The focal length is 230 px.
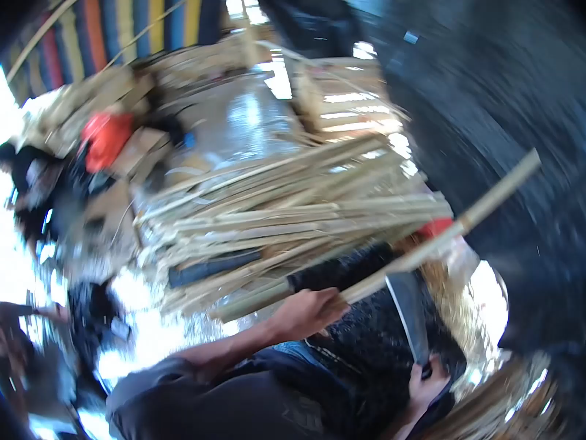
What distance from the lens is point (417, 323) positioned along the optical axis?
28.9cm

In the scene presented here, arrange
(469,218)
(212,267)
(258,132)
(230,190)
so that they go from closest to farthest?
1. (469,218)
2. (212,267)
3. (230,190)
4. (258,132)

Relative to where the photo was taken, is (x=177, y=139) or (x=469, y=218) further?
(x=177, y=139)

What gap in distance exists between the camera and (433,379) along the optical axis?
0.963ft

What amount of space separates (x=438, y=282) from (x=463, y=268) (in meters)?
0.161

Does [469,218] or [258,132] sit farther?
[258,132]

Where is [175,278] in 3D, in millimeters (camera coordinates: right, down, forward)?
(-363, 176, 608)

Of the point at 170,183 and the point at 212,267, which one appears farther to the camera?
the point at 170,183

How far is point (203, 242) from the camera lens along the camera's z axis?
0.654 m

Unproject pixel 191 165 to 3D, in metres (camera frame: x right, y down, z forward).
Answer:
(-0.417, -0.224, 0.844)

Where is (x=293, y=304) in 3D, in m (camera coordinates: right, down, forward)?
(-0.001, 0.151, 0.387)

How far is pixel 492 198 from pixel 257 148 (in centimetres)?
80.5

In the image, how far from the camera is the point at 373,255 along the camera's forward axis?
643mm

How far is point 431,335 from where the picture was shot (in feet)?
1.594

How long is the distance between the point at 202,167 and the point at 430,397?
1026 mm

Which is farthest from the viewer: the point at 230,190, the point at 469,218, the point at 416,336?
the point at 230,190

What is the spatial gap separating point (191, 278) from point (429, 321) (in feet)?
2.327

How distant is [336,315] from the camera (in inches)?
14.52

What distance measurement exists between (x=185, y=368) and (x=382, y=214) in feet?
2.273

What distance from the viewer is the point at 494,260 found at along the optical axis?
0.648 metres

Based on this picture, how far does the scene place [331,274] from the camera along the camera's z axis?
1.881 feet

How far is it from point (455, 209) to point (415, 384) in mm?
670

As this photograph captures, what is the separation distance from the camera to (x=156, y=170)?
0.830 metres
